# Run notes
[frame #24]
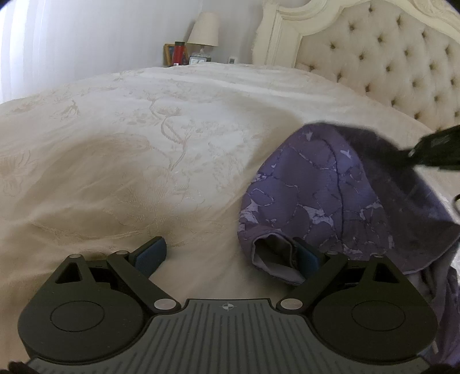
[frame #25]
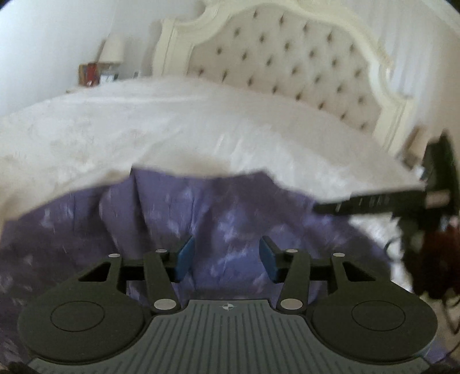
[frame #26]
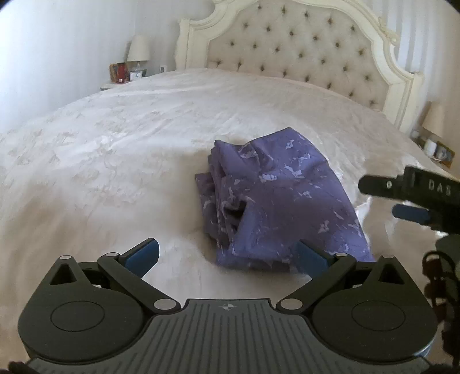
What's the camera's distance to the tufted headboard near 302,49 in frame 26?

100.0 centimetres.

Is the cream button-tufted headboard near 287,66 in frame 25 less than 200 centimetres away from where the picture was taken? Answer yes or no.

Yes.

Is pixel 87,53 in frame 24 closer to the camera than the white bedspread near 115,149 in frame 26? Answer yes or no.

No.

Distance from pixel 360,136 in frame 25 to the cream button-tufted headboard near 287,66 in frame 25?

56.5 centimetres.

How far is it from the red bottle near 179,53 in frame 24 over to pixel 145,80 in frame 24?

83.2 centimetres.

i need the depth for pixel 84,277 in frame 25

7.0 centimetres.

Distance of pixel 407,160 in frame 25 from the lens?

113.8 centimetres.

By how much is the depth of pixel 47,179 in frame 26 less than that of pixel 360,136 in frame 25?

65.2 centimetres.

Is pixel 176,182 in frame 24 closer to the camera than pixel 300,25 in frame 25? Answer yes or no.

Yes.

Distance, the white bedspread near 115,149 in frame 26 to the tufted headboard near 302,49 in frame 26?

117.5 centimetres.

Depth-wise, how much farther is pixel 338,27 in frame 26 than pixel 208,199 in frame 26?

53.4 centimetres.

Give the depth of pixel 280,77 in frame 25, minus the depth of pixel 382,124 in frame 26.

31.2 centimetres.

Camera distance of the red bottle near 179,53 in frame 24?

101.8 centimetres.

